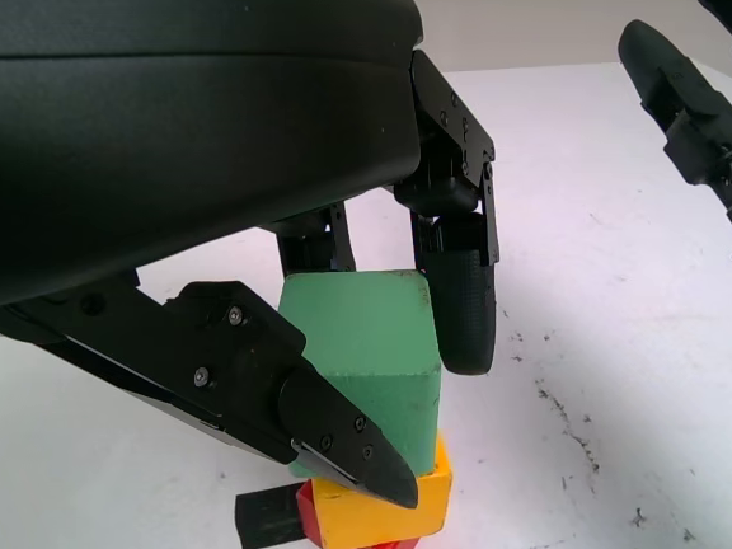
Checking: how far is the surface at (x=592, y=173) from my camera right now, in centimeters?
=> About 49.7 centimeters.
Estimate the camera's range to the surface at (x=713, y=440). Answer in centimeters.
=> About 27.7 centimeters.
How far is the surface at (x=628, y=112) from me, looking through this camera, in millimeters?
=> About 614 millimeters.
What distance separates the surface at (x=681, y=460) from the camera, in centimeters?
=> About 26.8 centimeters.
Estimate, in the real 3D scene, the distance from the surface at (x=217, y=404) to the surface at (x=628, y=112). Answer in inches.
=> About 26.5 inches.
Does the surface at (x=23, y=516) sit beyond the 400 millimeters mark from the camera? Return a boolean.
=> False
